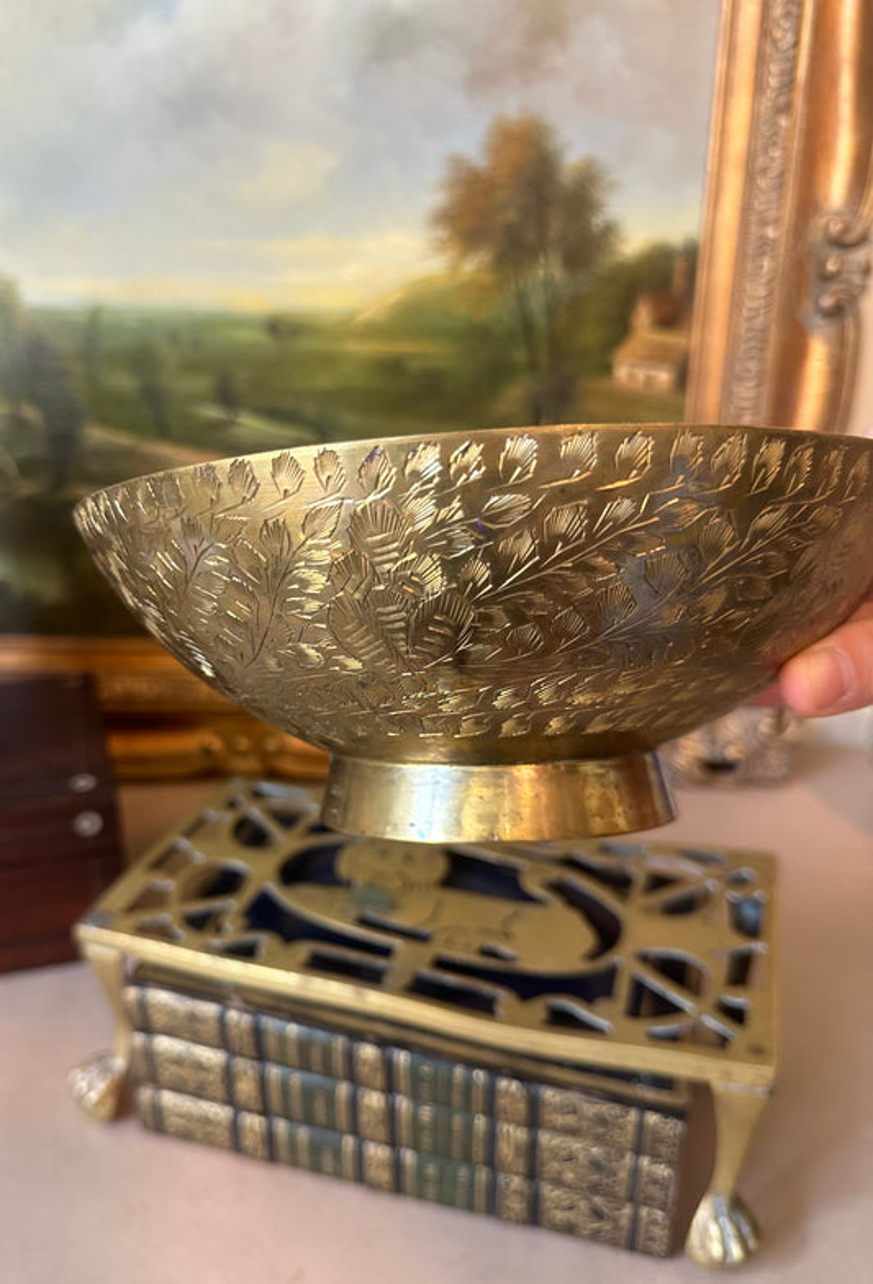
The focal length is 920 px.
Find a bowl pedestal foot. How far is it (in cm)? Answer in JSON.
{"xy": [497, 800], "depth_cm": 22.3}
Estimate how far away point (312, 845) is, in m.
0.340
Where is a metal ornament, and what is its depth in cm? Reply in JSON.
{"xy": [467, 958], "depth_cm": 27.4}
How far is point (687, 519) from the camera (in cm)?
17.6
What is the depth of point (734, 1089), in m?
0.227
